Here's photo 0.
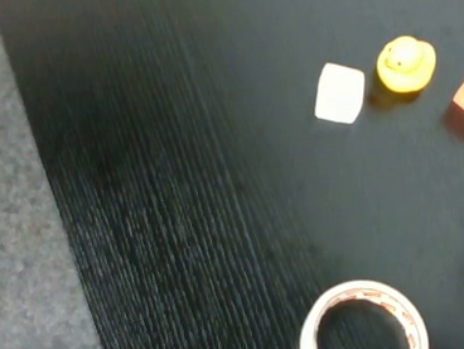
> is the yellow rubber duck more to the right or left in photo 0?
right
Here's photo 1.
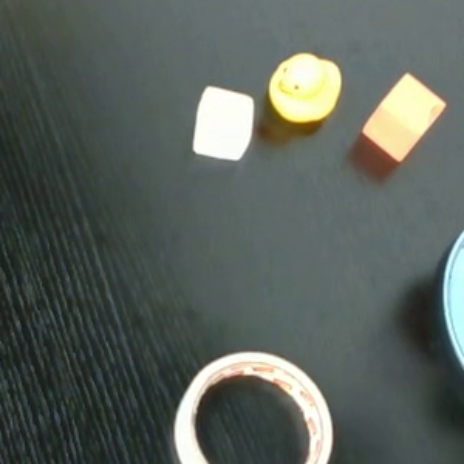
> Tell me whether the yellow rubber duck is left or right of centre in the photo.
right
